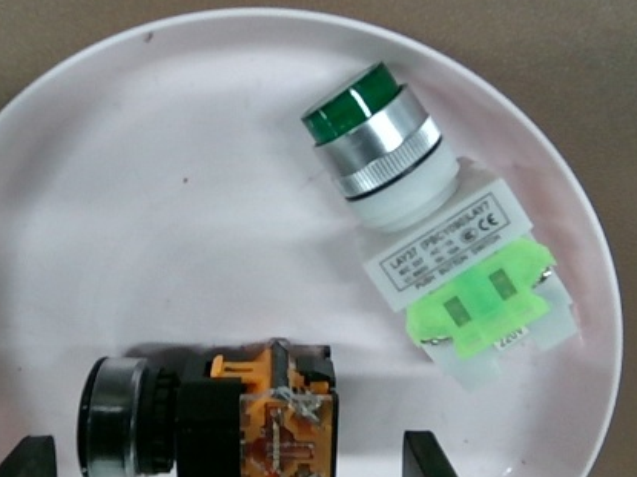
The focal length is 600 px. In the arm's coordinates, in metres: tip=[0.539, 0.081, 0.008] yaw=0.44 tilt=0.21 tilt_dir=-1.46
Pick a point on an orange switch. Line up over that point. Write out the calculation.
Orange switch: at (218, 428)
Where the gripper would land: (233, 447)
Gap right in the picture ≈ -0.002 m
Gap up in the picture ≈ 0.014 m
Picture right, in the arm's axes = (cos(yaw), sin(yaw)) = (cos(0.44), sin(0.44)) = (0.905, 0.426)
Picture up, in the arm's axes = (-sin(yaw), cos(yaw)) = (-0.426, 0.905)
Move = gap right * picture right + gap up * picture up = -0.002 * (0.905, 0.426) + 0.014 * (-0.426, 0.905) = (-0.008, 0.012) m
Goal = tip + move = (0.539, 0.081) + (-0.008, 0.012) = (0.531, 0.093) m
Length of the move = sqrt((-0.008)^2 + 0.012^2) = 0.014 m
Lined up before the move (within 0.02 m)? 0.014 < 0.02, so yes
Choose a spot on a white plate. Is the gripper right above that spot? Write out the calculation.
White plate: at (126, 184)
Where the gripper would land: (233, 447)
Gap right in the picture ≈ -0.030 m
Gap up in the picture ≈ 0.070 m
Picture right, in the arm's axes = (cos(yaw), sin(yaw)) = (cos(0.44), sin(0.44)) = (0.905, 0.426)
Picture up, in the arm's axes = (-sin(yaw), cos(yaw)) = (-0.426, 0.905)
Move = gap right * picture right + gap up * picture up = -0.030 * (0.905, 0.426) + 0.070 * (-0.426, 0.905) = (-0.057, 0.051) m
Goal = tip + move = (0.539, 0.081) + (-0.057, 0.051) = (0.482, 0.132) m
Length of the move = sqrt((-0.057)^2 + 0.051^2) = 0.076 m
Lined up (within 0.02 m)? 0.076 >= 0.02, so no
